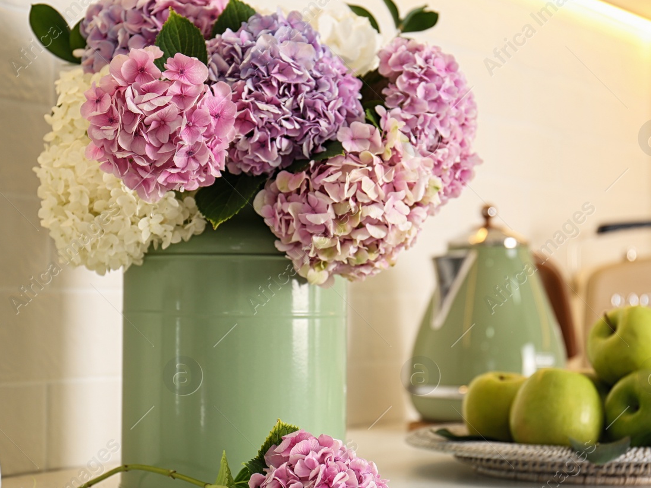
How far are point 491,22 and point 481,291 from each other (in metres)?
0.49

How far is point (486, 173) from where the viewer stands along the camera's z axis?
1539mm

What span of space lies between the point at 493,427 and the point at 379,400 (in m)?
0.42

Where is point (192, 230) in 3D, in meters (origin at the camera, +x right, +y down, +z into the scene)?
(-0.10, -0.01, 0.76)

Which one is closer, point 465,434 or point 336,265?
point 336,265

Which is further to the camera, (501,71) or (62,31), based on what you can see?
(501,71)

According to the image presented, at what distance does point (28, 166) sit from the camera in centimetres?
91

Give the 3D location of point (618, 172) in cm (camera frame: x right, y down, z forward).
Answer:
(58, -14, 192)

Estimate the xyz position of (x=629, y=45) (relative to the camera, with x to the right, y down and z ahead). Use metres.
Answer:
(0.60, -0.39, 1.93)

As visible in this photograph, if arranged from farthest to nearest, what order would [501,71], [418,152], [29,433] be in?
[501,71]
[29,433]
[418,152]

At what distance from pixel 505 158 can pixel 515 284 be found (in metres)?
0.34

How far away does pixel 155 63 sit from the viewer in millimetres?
681

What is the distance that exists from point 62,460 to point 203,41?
47cm

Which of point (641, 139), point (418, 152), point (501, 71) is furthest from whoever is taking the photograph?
point (641, 139)

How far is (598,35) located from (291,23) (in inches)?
48.6

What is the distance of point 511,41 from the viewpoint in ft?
5.20

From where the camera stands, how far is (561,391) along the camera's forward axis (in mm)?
890

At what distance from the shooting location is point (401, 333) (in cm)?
141

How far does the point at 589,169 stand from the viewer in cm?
182

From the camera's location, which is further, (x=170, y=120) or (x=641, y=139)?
(x=641, y=139)

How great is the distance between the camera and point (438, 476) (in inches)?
36.6

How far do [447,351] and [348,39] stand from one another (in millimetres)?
612

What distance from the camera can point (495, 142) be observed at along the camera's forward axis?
5.08ft
